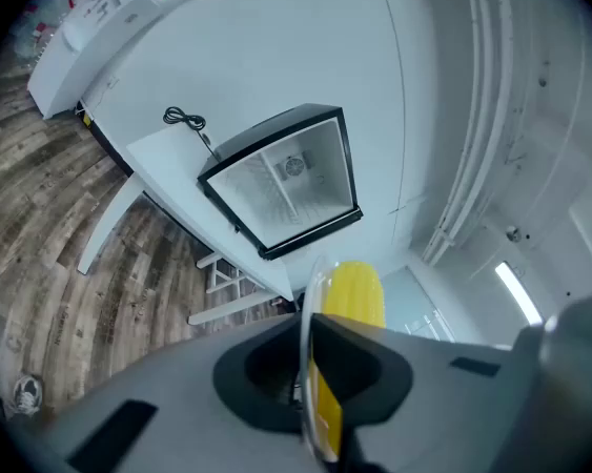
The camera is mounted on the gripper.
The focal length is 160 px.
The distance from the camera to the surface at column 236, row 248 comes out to 1.8 ft.
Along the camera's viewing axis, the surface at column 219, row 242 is 1.5 ft out.
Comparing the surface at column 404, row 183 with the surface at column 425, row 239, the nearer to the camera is the surface at column 404, row 183.
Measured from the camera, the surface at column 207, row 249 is 4.7 ft away.
